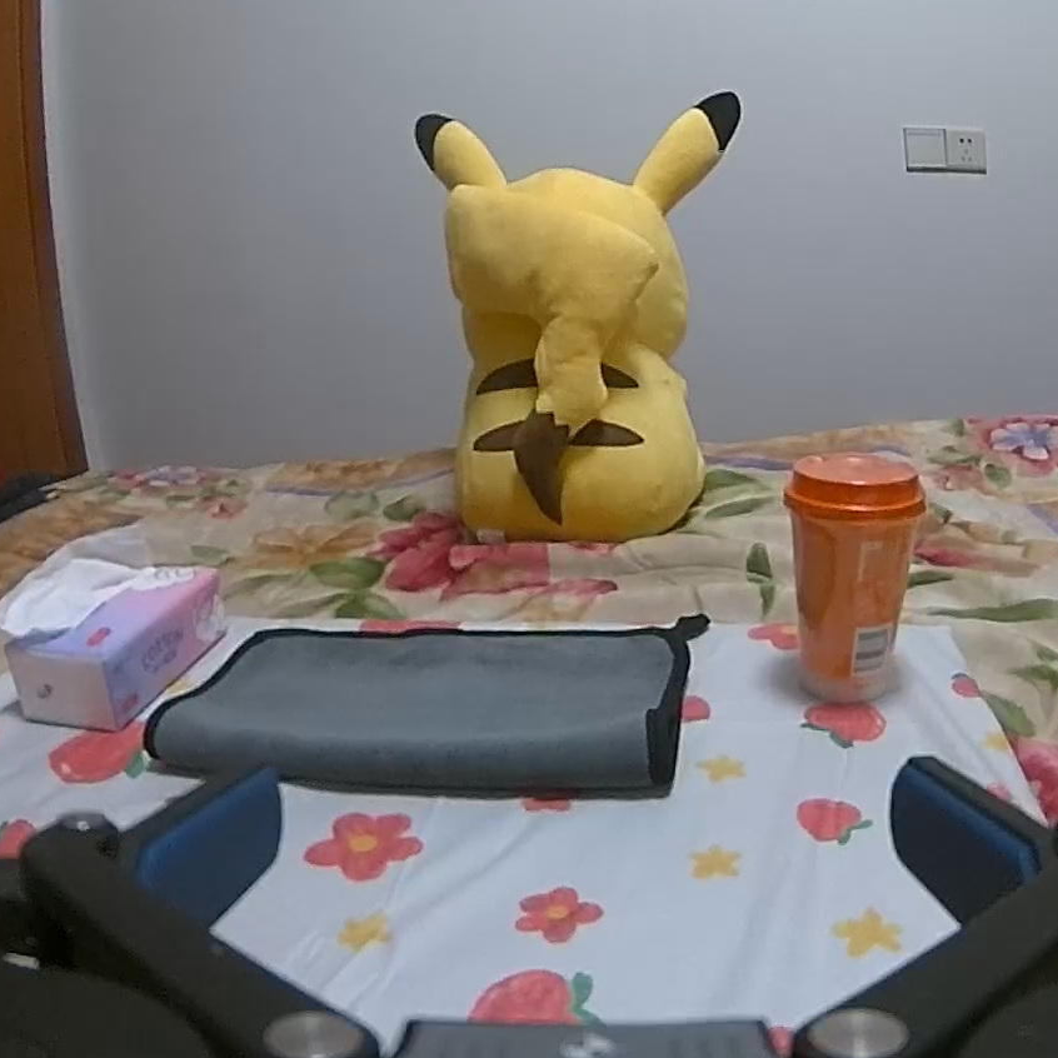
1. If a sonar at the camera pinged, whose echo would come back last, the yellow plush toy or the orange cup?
the yellow plush toy
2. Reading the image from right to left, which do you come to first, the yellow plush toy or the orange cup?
the orange cup
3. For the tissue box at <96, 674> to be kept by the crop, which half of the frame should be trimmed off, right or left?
right
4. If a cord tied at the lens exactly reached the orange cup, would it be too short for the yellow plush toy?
yes
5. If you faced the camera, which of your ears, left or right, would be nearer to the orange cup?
left
